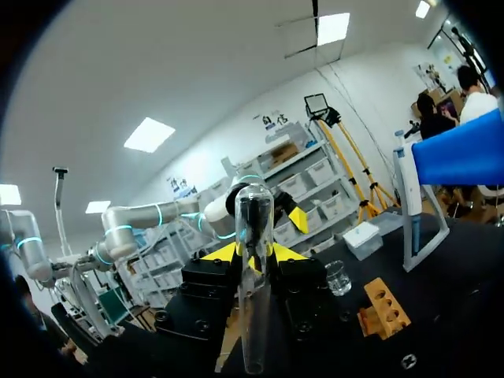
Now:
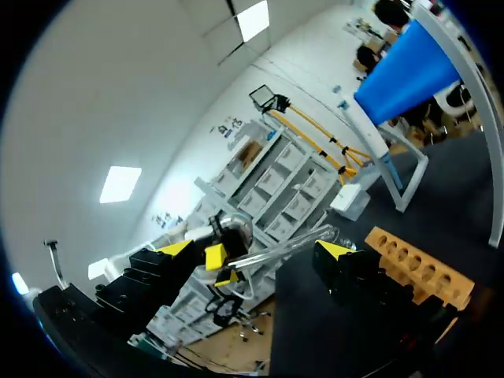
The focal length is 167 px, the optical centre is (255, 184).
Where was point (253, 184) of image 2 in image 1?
[276, 184]
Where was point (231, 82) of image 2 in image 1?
[290, 79]
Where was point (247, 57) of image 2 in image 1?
[314, 60]
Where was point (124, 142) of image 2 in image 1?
[167, 98]
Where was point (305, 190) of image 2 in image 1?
[323, 209]
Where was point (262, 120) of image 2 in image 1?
[308, 126]
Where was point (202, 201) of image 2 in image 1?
[222, 181]
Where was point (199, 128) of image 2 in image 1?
[244, 111]
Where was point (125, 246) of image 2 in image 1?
[132, 196]
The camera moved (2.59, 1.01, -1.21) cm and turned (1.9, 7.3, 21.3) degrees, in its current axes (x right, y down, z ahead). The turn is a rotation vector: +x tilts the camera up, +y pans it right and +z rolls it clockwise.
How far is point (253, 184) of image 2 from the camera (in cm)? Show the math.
Match in image 1: (276, 184)
Lens distortion: small
Without the rotation = (276, 184) rotated by (-1.9, -7.3, -21.3) degrees = (255, 186)
Parallax in x = 255 - 253 = 2 px, too small to triangulate
Depth ~ 233.3 cm
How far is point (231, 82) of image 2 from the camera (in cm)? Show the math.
Match in image 1: (290, 79)
Lens distortion: too large to triangulate
Depth ~ 243.6 cm
